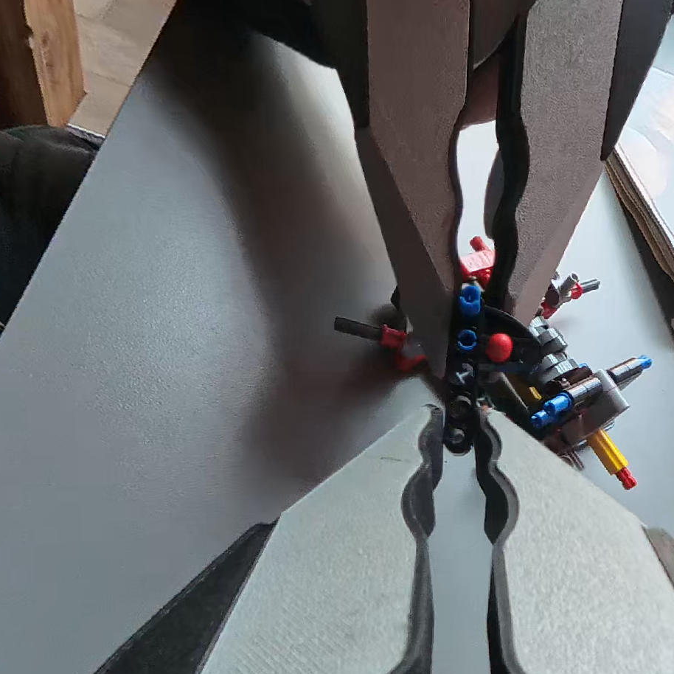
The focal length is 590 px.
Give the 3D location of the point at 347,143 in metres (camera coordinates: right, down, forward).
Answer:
(0.009, -0.083, 0.299)

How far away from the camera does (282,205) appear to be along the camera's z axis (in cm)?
26.0

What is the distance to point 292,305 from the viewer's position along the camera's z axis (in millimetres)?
230

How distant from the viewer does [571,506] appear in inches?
3.56

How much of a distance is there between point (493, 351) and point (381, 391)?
7.3 cm

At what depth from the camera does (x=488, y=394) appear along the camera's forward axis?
0.702 ft

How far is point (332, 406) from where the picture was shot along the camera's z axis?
0.205 meters

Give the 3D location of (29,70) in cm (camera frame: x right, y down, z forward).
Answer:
(-44.4, -38.1, 114.6)

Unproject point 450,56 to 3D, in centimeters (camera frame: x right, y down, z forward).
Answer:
(3.0, -6.5, 15.9)

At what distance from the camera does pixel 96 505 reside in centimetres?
16.9

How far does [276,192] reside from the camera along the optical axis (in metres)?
0.264

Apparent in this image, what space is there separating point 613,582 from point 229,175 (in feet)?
0.739

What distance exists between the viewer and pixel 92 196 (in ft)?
0.785

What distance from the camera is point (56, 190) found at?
0.395m
